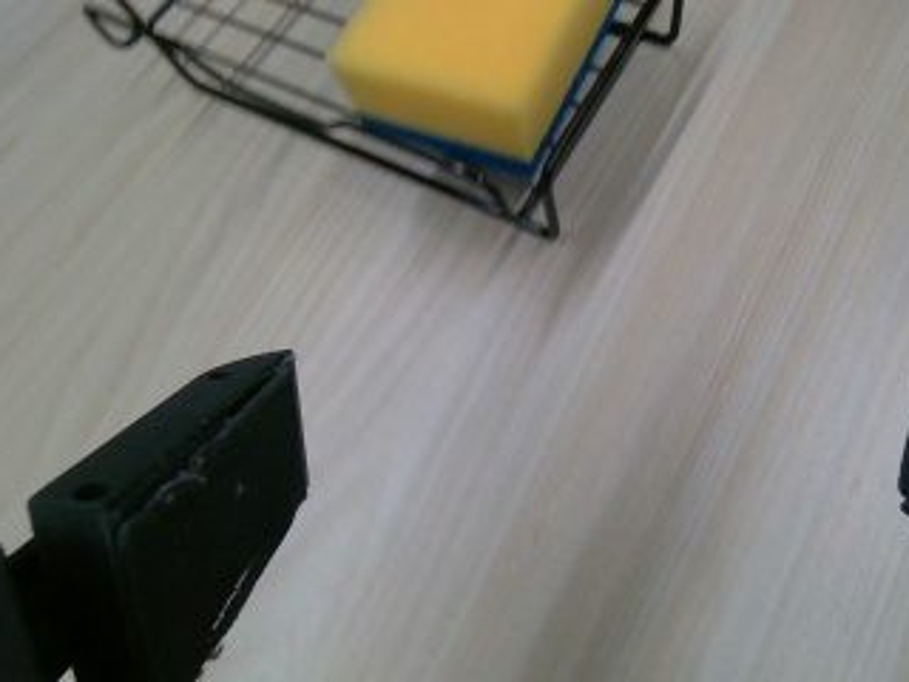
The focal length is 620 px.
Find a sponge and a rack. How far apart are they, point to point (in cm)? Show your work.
Sponge: pixel (458, 69), depth ≈ 18.5 cm
Rack: pixel (242, 46), depth ≈ 29.5 cm
Gap in the image plane ≈ 13.4 cm
Depth gap = 29.5 - 18.5 = 11.0 cm
Distance = √(gap in the image plane² + depth gap²) = √(13.4² + 11.0²) = 17.3 cm
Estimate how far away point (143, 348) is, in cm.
23.7
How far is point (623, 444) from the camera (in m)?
0.203
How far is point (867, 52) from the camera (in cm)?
25.1
